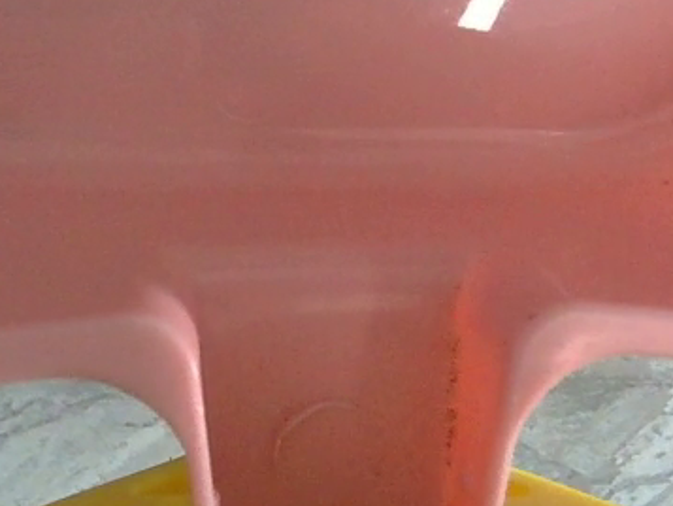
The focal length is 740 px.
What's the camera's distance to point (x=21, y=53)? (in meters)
0.079 m.

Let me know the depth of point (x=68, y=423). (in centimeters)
That's 11.5 cm.

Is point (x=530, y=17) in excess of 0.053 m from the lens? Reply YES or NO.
YES

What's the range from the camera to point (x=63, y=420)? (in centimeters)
Estimated at 11.5 cm.

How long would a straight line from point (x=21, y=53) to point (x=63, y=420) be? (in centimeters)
roughly 6.0 cm

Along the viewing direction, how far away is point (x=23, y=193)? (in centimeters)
The depth is 7.6 cm.

